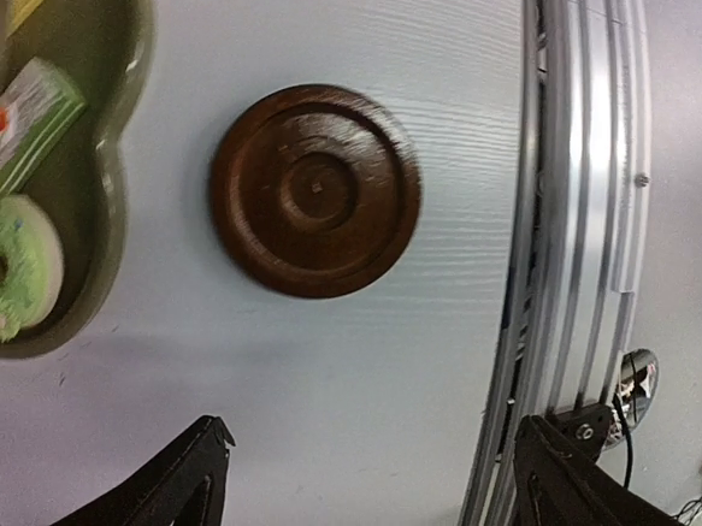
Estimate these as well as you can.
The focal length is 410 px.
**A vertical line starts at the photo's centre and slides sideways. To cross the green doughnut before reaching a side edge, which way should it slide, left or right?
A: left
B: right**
A: left

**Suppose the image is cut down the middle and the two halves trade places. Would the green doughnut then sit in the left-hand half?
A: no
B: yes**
A: no

